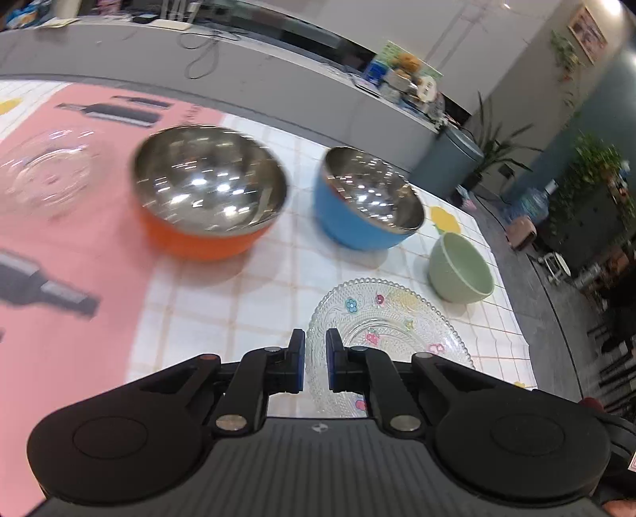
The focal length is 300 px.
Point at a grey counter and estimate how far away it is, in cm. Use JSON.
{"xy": [278, 91], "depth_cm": 122.2}
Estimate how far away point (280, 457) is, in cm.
4.9
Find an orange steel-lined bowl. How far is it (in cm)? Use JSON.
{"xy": [206, 195], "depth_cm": 24.0}
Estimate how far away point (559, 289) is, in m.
1.969
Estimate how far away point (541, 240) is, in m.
2.111
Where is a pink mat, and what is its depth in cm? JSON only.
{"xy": [80, 278], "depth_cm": 17.7}
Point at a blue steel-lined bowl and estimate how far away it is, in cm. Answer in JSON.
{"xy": [367, 198], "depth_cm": 33.8}
